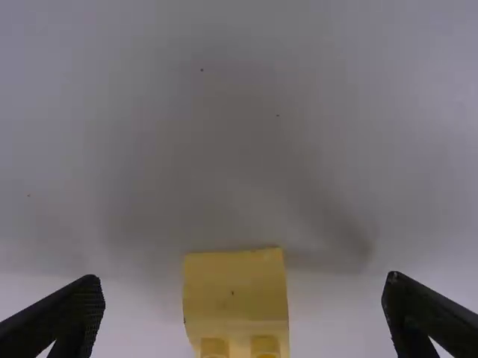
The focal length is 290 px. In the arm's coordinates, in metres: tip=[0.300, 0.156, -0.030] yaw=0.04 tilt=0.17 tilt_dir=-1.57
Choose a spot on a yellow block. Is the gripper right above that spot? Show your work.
Yellow block: at (234, 294)
Spot straight below the gripper: (242, 289)
Gap right in the image ≈ -0.003 m
Gap up in the image ≈ 0.005 m
Image right, in the arm's axes = (cos(yaw), sin(yaw)) = (cos(0.04), sin(0.04)) = (0.999, 0.040)
Image up, in the arm's axes = (-sin(yaw), cos(yaw)) = (-0.040, 0.999)
Move = gap right * image right + gap up * image up = -0.003 * (0.999, 0.040) + 0.005 * (-0.040, 0.999) = (-0.003, 0.005) m
Goal = tip + move = (0.300, 0.156) + (-0.003, 0.005) = (0.297, 0.161) m
Length of the move = sqrt((-0.003)^2 + 0.005^2) = 0.006 m
Lined up (within 0.02 m)? 0.006 < 0.02, so yes
